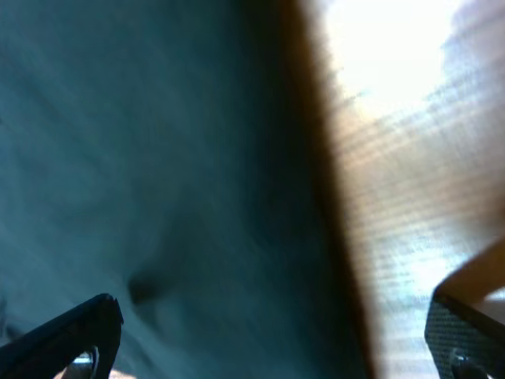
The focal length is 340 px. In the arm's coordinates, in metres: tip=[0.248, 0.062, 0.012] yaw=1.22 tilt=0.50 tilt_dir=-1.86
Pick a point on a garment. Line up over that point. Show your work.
Garment: at (177, 194)
Going straight down, the gripper lands at: (300, 274)
Error right in the image: about -0.049 m
Error up in the image: about 0.017 m
Image right, in the arm's axes = (cos(yaw), sin(yaw)) = (cos(1.22), sin(1.22)) = (0.344, 0.939)
Image up, in the arm's axes = (-sin(yaw), cos(yaw)) = (-0.939, 0.344)
Move = error right * image right + error up * image up = -0.049 * (0.344, 0.939) + 0.017 * (-0.939, 0.344) = (-0.033, -0.040) m
Goal = tip + move = (0.248, 0.062) + (-0.033, -0.040) = (0.215, 0.022) m
Distance to move = sqrt((-0.033)^2 + (-0.040)^2) = 0.052 m
Already lined up (within 0.02 m)? 0.052 >= 0.02, so no
